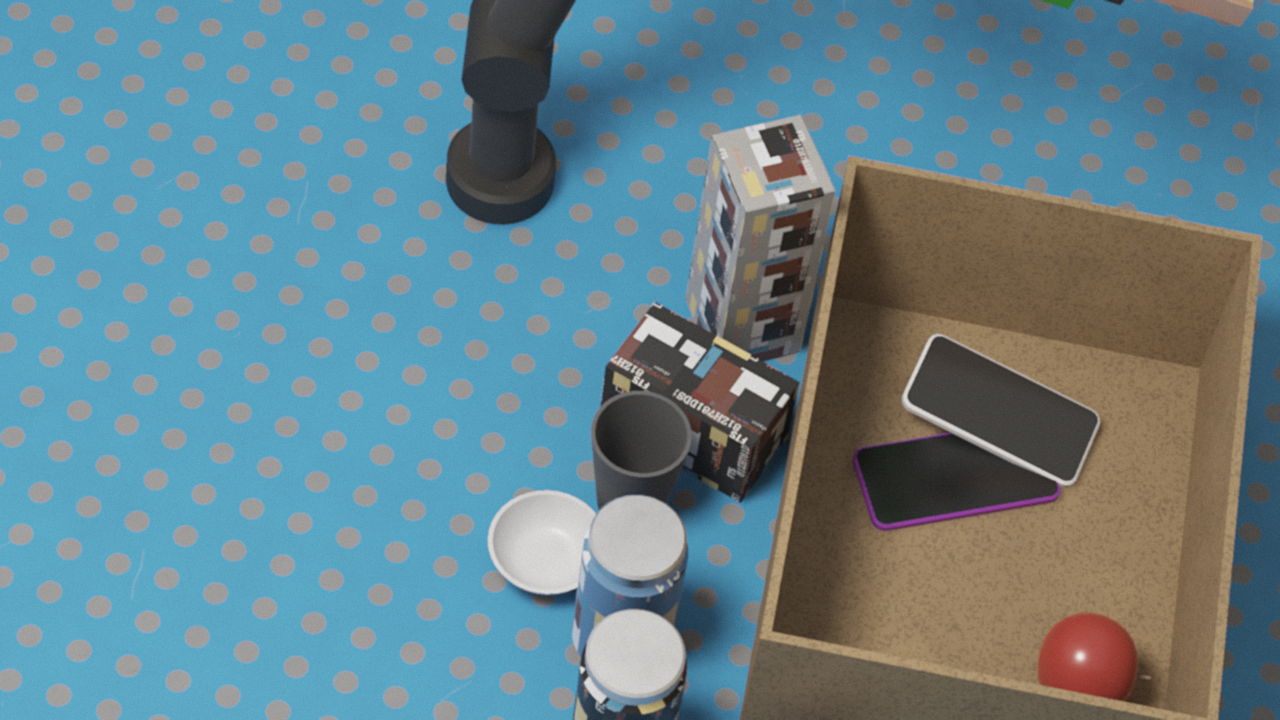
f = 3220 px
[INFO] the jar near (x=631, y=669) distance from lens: 6.9 feet
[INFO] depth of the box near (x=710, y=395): 7.5 feet
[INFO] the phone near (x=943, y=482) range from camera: 7.7 feet
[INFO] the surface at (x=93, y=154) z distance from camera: 8.1 feet
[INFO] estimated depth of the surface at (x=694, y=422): 7.5 feet
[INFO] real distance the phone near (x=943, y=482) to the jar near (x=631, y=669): 1.2 feet
